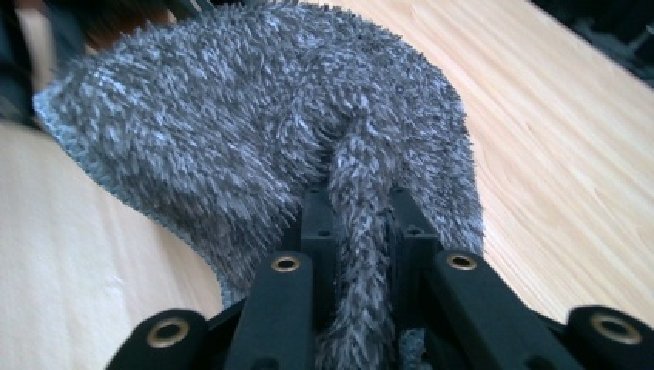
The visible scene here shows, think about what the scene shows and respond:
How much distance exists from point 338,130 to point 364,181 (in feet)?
0.088

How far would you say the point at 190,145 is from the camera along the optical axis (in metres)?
0.101

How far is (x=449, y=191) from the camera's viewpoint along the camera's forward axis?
0.107m

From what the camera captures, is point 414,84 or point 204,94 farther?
point 414,84

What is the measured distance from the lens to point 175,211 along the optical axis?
9.8cm

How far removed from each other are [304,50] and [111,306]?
164 mm

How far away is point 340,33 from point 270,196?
9.8cm

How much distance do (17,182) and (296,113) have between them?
20.3 centimetres

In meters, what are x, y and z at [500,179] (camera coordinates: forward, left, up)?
(0.261, -0.136, 0.004)

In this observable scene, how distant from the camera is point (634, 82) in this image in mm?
358

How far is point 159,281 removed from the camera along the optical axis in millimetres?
187

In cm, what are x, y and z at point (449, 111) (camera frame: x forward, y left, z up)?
(13.5, -5.0, 2.9)

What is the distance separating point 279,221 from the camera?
0.310 ft

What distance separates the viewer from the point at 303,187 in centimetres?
10.1

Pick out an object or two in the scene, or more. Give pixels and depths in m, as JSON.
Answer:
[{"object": "shaggy grey microfibre cloth", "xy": [270, 131], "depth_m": 0.113}]

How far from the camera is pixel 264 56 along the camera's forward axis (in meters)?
0.135

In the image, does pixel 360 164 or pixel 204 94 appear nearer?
pixel 360 164

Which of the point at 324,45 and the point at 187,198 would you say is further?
the point at 324,45
